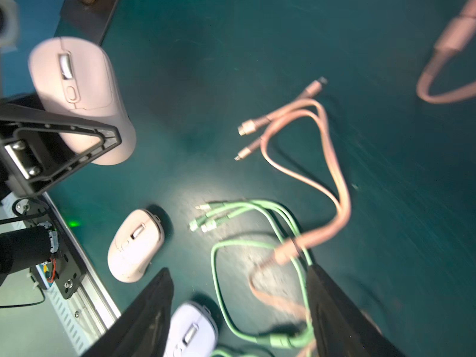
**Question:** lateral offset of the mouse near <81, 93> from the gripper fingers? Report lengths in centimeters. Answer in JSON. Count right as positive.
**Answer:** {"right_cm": -12.1}

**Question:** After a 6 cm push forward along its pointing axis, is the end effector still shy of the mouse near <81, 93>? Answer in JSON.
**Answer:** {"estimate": true}

